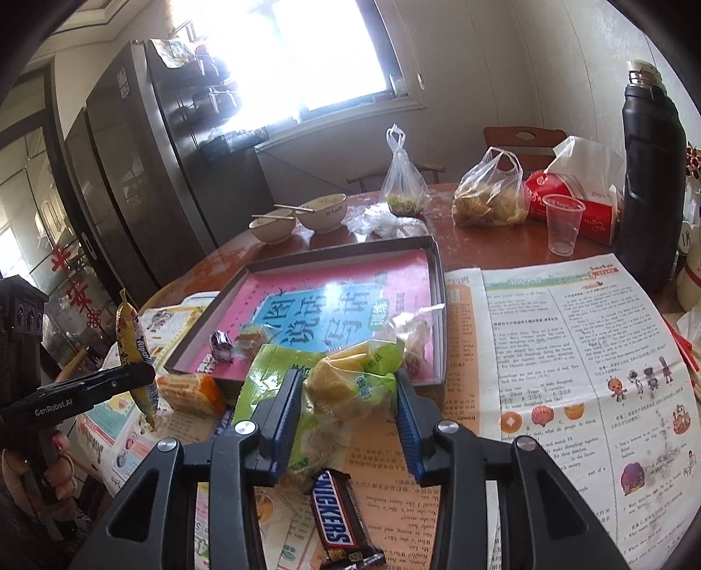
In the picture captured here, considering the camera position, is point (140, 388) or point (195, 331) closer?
point (140, 388)

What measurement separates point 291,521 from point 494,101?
1.52 m

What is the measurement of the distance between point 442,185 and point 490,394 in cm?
62.6

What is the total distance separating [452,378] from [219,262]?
0.60 metres

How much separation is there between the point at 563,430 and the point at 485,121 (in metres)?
1.36

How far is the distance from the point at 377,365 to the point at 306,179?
143.0 cm

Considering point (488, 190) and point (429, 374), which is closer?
point (429, 374)

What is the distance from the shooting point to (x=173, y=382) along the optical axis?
23.1 centimetres

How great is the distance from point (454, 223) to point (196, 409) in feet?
1.56

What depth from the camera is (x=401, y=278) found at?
316 millimetres

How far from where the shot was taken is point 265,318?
336mm

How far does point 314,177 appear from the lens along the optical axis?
1315 millimetres

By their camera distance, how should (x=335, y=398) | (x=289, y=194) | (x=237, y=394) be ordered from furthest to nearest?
(x=289, y=194) → (x=237, y=394) → (x=335, y=398)

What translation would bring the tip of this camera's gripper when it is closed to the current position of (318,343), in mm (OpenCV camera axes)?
(-31, 1, 143)

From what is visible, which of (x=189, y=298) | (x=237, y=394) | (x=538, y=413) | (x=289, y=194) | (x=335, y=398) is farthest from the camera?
(x=289, y=194)

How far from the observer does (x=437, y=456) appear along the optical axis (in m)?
0.07

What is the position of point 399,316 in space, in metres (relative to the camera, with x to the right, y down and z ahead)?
(0.041, 0.008, 0.211)

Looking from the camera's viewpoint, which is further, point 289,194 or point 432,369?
point 289,194

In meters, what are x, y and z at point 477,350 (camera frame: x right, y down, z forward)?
(0.116, 0.039, 0.219)

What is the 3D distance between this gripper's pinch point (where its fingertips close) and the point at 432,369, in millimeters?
81

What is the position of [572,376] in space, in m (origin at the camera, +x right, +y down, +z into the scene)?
(0.190, 0.059, 0.162)

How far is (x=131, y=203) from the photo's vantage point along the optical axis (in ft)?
2.77

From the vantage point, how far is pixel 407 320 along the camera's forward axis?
0.20 m

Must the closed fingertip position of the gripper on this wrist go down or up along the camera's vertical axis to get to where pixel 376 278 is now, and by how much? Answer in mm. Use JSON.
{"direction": "up", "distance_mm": 72}

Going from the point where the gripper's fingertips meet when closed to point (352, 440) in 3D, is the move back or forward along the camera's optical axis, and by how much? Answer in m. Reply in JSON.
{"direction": "forward", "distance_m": 0.060}

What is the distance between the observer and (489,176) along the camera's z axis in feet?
1.21

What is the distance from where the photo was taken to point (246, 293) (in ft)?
1.29
